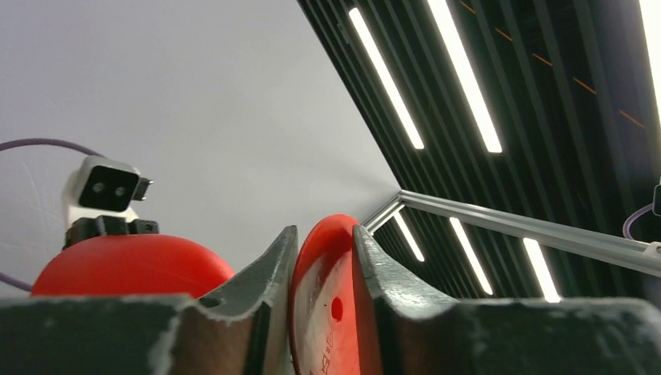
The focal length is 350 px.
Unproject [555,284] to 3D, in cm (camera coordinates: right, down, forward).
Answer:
(172.1, 73.6, 260.1)

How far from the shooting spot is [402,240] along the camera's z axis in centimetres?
434.6

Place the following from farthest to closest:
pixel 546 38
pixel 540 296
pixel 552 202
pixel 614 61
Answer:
pixel 540 296, pixel 552 202, pixel 546 38, pixel 614 61

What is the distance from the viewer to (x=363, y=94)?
9.766 ft

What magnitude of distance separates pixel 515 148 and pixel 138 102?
2014 mm

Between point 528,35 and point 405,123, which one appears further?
point 405,123

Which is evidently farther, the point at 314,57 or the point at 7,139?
the point at 314,57

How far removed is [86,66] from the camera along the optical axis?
25.95 inches

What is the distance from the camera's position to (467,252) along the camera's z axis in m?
3.344

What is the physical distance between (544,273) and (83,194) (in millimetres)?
3037

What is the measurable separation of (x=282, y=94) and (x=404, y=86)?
1.894 m

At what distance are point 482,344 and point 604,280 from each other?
2.867 meters

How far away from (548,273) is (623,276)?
0.534m

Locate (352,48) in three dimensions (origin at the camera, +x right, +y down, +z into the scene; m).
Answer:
(0.172, -1.085, 2.701)

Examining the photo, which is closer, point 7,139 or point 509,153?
point 7,139

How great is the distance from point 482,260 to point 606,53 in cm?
235.7

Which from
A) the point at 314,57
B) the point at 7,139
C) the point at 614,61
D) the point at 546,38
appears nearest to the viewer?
the point at 7,139

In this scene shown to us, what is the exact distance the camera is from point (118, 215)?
32.0 centimetres

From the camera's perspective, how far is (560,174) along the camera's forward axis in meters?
1.846

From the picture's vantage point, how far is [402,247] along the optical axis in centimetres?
451.1

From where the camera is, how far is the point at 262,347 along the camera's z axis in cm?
6.4

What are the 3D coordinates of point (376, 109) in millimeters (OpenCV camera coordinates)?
(392, -666, 2954)

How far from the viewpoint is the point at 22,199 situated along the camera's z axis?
64.4 cm
